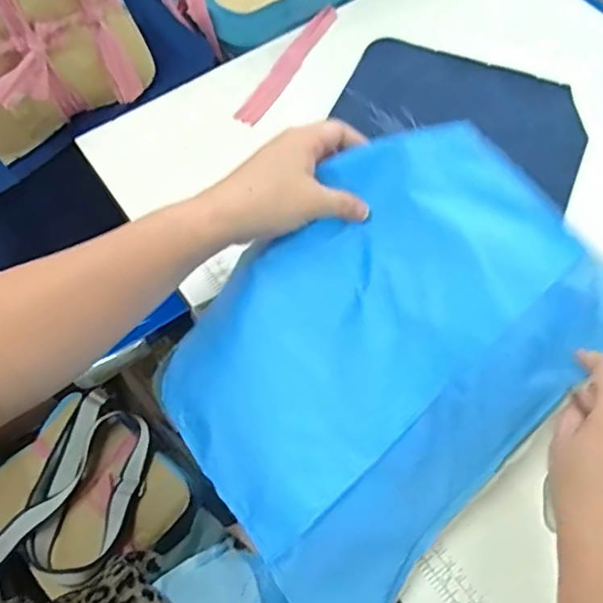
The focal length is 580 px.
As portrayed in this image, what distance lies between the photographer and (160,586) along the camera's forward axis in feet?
1.61

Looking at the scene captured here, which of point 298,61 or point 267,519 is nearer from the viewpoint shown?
point 267,519

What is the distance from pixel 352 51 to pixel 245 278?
0.35m

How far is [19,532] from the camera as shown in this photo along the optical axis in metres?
0.82

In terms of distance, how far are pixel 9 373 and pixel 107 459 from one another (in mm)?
567

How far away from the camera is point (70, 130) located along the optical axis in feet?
1.94

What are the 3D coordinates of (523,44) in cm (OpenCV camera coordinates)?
(26.0, -29.8, 68.6)

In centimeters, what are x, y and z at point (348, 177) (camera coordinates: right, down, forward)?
(3.5, -8.9, 42.7)

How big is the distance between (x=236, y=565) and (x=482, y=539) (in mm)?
245

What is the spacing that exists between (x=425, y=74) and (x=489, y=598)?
48.1 cm

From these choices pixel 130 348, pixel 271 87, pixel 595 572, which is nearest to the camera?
pixel 595 572

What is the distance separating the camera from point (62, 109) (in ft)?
1.92

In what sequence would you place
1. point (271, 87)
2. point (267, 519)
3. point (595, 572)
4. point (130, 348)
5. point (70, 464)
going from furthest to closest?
point (70, 464), point (130, 348), point (271, 87), point (267, 519), point (595, 572)

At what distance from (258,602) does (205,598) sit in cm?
4.6

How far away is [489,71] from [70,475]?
77.3cm

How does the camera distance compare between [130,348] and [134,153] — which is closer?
[134,153]

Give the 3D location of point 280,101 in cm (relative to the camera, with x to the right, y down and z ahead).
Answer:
(-2.0, -19.8, 59.2)

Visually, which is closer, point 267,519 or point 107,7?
point 267,519

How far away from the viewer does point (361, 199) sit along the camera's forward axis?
1.400 ft

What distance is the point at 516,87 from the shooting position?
1.905ft

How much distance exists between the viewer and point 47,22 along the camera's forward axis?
20.38 inches

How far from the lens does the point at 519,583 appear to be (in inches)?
14.29

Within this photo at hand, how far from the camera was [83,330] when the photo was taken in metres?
0.38
